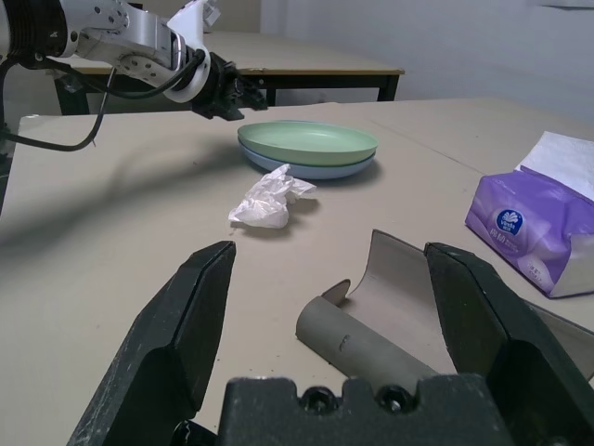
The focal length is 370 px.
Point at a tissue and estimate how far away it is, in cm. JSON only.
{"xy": [263, 208], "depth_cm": 33.4}
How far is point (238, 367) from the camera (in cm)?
21.6
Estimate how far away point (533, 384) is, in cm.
7.3
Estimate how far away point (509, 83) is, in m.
1.433
